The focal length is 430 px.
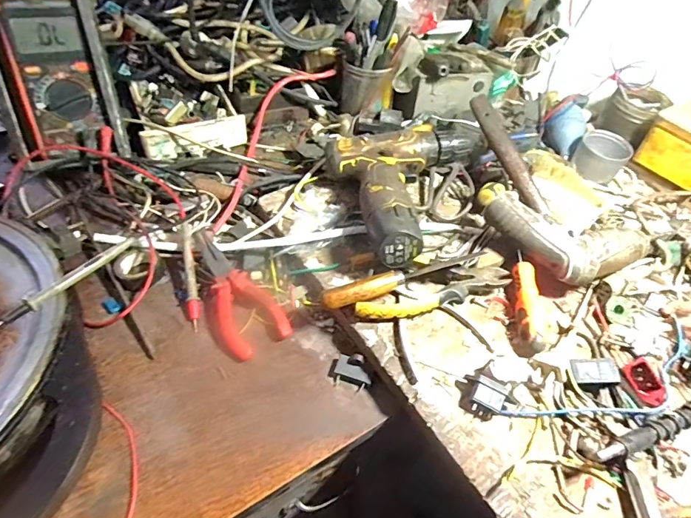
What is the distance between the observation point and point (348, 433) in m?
0.383

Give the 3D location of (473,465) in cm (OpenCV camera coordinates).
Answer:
(10.1, 16.0, 33.6)

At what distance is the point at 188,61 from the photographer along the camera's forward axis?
2.045ft

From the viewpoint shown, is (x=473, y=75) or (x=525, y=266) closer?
(x=525, y=266)

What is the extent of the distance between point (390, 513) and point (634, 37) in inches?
43.83

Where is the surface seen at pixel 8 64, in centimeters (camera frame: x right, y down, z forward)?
(-36.4, -21.3, 47.8)

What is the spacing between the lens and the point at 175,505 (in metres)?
0.343

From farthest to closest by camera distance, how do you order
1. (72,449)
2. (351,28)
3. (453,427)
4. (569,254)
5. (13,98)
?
1. (351,28)
2. (13,98)
3. (569,254)
4. (453,427)
5. (72,449)

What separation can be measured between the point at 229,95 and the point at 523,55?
18.87 inches

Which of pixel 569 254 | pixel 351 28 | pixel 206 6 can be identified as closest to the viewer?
pixel 569 254

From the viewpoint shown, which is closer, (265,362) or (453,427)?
(453,427)

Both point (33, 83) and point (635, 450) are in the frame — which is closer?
point (635, 450)

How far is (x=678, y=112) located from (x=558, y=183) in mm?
224

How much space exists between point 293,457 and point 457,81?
55.1 centimetres

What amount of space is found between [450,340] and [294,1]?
0.652 meters

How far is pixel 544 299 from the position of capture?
1.455ft

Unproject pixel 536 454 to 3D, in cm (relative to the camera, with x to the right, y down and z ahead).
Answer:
(15.3, 15.6, 34.0)

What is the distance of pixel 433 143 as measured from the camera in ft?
1.703

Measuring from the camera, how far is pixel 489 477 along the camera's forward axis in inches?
13.03

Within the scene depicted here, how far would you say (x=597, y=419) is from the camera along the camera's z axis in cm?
35.6

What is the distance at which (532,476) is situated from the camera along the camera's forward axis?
33.2 centimetres

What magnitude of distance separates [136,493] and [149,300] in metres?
0.182

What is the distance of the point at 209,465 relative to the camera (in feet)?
1.189
